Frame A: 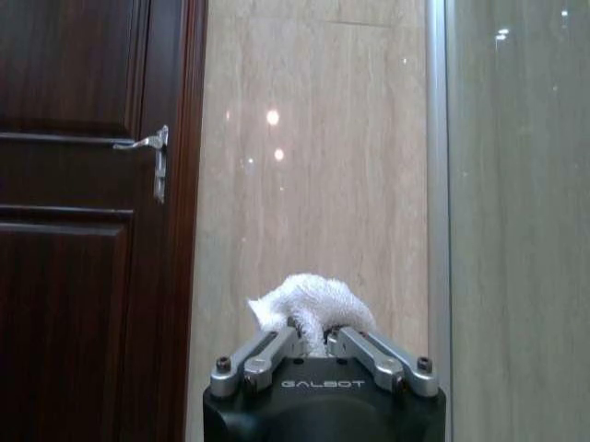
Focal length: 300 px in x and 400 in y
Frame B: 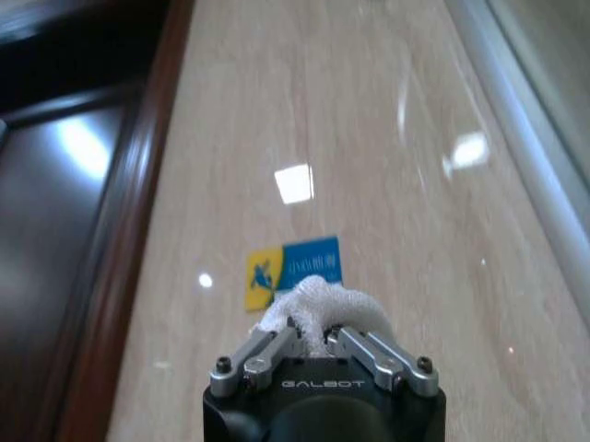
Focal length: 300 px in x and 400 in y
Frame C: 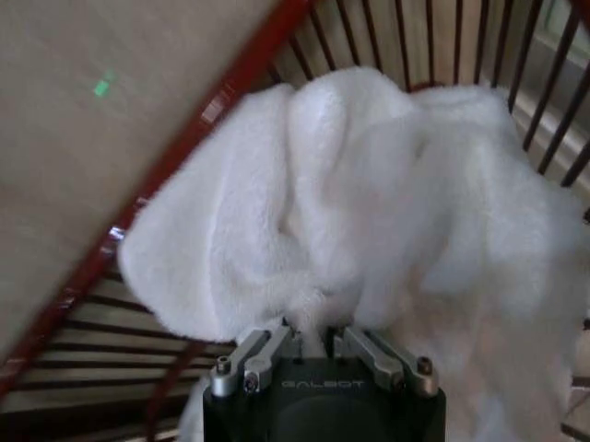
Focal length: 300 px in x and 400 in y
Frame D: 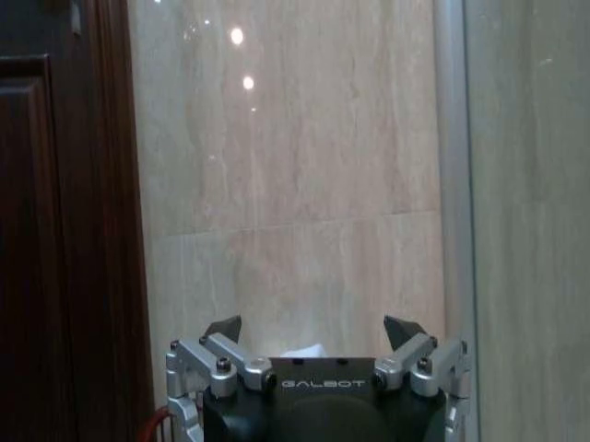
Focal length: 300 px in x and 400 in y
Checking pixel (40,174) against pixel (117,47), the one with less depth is pixel (117,47).
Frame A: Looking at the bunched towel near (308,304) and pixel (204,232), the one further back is pixel (204,232).
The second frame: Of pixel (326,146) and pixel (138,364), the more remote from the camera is pixel (326,146).
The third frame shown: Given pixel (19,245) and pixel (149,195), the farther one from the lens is pixel (19,245).
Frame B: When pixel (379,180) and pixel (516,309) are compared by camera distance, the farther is pixel (379,180).
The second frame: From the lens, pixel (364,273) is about 35.6 cm away.
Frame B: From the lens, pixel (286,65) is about 52.9 cm away.
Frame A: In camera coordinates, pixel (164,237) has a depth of 62.8 cm.
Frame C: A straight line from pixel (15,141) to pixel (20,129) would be 0.8 cm long.
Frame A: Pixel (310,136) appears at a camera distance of 66.8 cm.
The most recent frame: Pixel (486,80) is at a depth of 51.0 cm.
